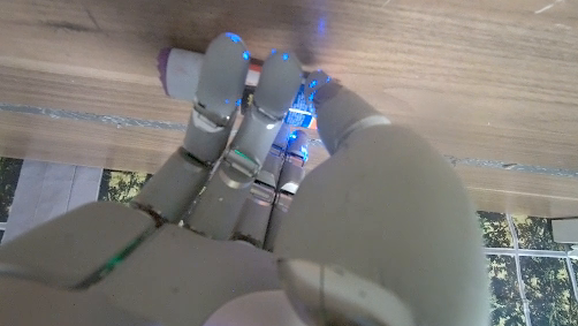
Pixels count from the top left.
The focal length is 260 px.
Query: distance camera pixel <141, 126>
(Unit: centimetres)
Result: Roughly 26.7 centimetres
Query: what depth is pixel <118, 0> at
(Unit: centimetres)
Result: Roughly 12.3 centimetres
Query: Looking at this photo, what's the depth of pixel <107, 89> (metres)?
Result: Roughly 0.202 metres
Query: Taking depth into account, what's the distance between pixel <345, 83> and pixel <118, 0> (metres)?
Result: Roughly 0.121 metres
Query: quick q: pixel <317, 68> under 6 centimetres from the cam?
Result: No
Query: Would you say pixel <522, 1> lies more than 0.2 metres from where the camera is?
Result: No
